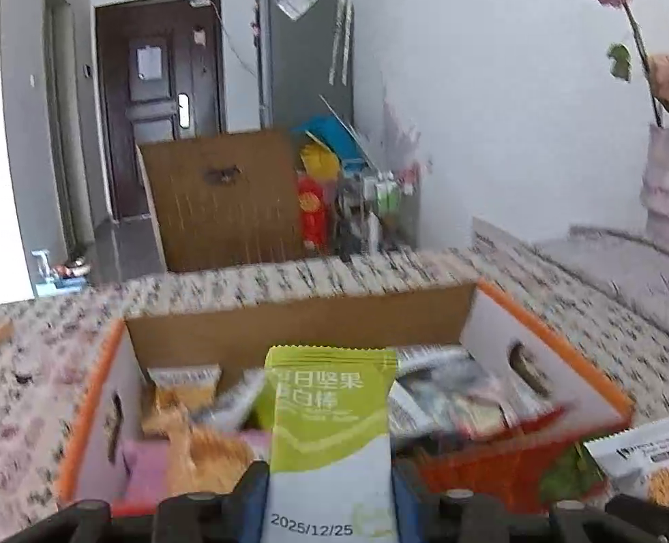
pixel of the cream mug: not in frame
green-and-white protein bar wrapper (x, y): [332, 438]
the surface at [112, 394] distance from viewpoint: 32.6 cm
